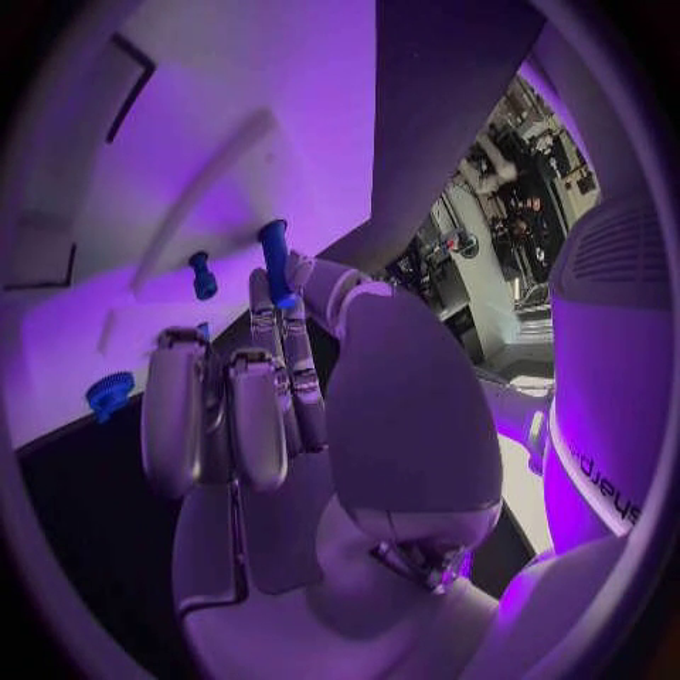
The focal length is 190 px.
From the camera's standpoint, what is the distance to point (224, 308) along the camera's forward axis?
17.7 cm

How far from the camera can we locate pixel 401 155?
0.407 ft

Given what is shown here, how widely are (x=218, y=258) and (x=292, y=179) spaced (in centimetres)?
6.1

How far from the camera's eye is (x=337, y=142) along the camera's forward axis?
85 millimetres

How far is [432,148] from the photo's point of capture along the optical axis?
13.0 cm

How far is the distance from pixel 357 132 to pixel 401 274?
614 mm

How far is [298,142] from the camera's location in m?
0.07

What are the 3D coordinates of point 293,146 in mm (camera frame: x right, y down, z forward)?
(-20, -74, 73)

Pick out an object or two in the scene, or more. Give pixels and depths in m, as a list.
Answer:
- blue peg (272, 258): 0.114 m

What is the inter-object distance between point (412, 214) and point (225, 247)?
0.954 ft

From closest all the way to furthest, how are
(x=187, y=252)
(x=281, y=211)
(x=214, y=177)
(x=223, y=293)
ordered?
(x=214, y=177), (x=187, y=252), (x=281, y=211), (x=223, y=293)

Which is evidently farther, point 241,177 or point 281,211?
point 281,211

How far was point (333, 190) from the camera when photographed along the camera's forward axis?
124mm

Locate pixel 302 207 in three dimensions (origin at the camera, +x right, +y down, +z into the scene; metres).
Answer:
(-0.023, -0.073, 0.120)

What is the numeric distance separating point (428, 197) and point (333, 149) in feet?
0.74

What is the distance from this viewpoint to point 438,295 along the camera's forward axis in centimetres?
128.9

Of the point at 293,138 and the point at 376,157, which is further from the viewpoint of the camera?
the point at 376,157

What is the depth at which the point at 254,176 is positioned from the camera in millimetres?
72
